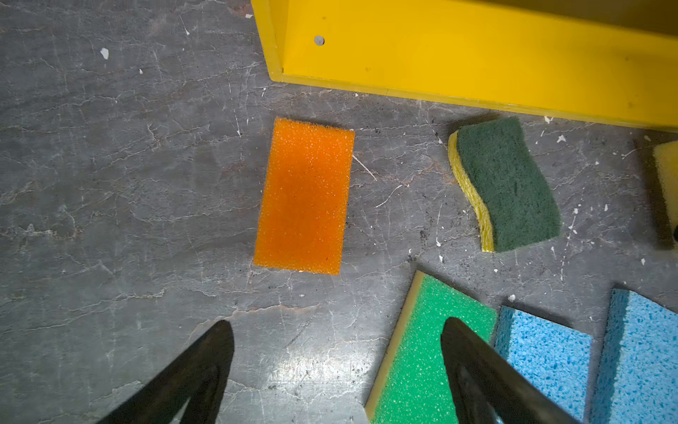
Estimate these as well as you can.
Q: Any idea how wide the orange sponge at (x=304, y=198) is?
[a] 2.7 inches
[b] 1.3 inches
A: a
